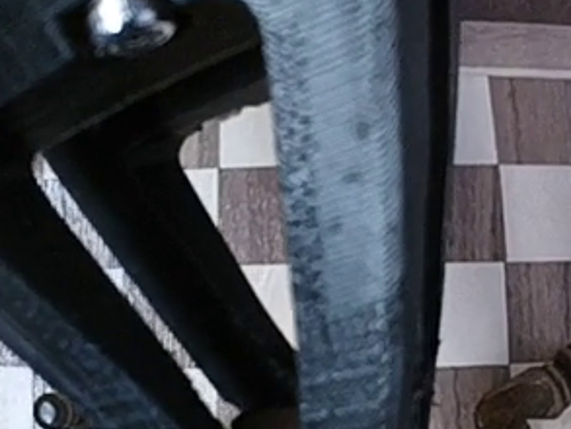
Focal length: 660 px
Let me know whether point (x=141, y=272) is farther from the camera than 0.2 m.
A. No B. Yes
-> A
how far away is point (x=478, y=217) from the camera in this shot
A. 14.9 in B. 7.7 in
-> B
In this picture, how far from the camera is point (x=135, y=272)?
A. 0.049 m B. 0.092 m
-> B
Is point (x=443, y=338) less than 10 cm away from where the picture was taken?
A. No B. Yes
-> A
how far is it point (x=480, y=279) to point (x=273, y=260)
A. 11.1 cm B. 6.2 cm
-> B
